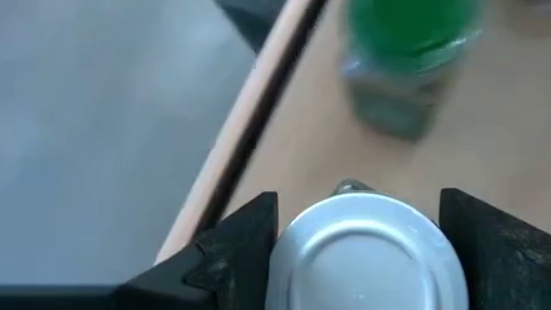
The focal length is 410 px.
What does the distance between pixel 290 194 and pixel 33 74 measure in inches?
54.28

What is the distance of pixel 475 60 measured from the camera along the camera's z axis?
0.691ft

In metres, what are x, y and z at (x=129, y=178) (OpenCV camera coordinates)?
(-0.405, 0.063, 1.185)

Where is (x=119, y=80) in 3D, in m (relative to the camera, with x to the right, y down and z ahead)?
(-0.462, -0.223, 1.250)

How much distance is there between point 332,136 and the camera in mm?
225

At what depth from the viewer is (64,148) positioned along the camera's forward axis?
1.261 m

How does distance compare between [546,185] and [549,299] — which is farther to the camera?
[546,185]

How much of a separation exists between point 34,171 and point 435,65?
1.383 metres

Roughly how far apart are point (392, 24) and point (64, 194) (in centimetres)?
129.2

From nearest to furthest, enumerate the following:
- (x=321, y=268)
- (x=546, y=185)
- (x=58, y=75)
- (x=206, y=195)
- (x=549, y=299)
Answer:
(x=549, y=299)
(x=321, y=268)
(x=546, y=185)
(x=206, y=195)
(x=58, y=75)

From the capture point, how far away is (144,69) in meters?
1.233

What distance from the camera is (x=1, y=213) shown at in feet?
4.204

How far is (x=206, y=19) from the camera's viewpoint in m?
1.207

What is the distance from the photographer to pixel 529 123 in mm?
200

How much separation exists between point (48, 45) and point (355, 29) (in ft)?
4.788

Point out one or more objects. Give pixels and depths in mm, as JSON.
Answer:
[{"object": "silver-lidded spice jar", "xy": [366, 285], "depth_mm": 87}]

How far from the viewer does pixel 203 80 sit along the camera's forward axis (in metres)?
1.175

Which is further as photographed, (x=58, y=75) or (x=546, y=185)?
(x=58, y=75)
